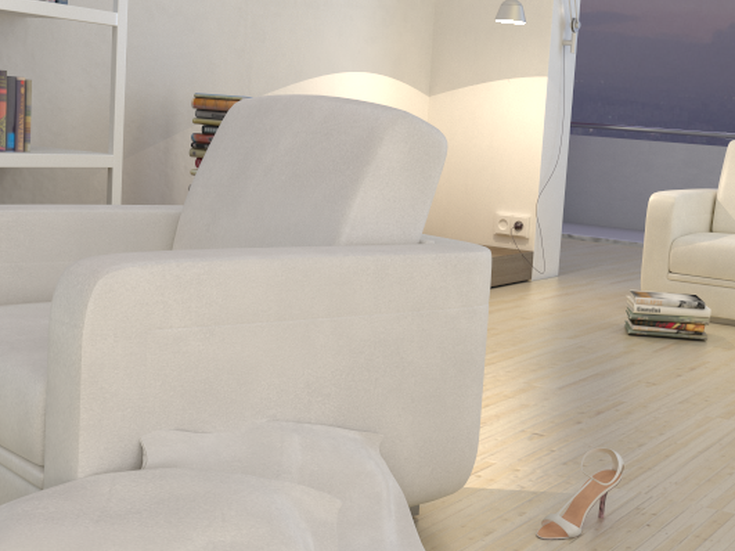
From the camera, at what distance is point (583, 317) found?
212 inches

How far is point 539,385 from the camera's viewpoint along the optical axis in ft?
12.9

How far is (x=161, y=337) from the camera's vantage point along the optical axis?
2.01 m

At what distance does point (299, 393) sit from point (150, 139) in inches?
118

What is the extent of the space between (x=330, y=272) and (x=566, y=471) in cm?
106

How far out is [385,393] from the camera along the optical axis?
231 cm

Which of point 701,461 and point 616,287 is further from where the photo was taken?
point 616,287

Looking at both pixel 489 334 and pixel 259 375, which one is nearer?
pixel 259 375

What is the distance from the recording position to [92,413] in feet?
6.42

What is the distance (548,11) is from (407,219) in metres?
4.19

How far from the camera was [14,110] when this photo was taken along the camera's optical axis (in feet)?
12.9

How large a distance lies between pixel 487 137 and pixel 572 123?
3886mm

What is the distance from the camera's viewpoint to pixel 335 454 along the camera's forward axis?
2182 mm

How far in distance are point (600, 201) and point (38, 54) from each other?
6509 millimetres

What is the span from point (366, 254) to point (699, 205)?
3921mm

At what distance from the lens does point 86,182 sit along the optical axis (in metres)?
4.75

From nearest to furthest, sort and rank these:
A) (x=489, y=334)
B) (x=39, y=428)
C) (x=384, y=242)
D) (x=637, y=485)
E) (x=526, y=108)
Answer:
(x=39, y=428)
(x=384, y=242)
(x=637, y=485)
(x=489, y=334)
(x=526, y=108)

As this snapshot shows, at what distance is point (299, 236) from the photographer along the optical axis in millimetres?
2470

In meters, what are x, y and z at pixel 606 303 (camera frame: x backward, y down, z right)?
(-5.87, 0.14, 1.16)

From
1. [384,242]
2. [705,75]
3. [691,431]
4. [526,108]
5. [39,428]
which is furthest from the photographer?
[705,75]

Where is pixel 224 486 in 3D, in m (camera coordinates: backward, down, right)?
(-1.93, 0.33, -0.22)

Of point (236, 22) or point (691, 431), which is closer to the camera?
point (691, 431)

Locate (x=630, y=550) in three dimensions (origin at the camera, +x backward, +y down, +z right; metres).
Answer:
(-2.42, 0.55, 0.53)
